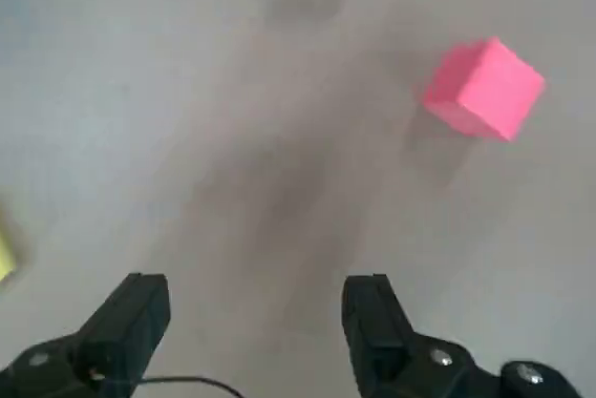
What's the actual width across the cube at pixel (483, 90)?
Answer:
3.3 inches
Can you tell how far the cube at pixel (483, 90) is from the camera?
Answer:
12.8 inches
